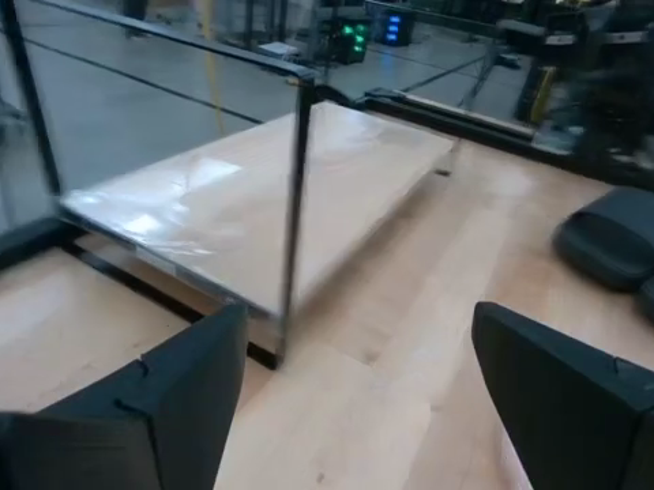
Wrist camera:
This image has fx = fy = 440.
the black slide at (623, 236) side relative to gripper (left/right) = right
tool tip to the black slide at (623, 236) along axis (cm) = 30
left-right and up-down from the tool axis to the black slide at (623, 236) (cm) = 27 right; 7 down
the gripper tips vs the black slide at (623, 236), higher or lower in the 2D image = lower
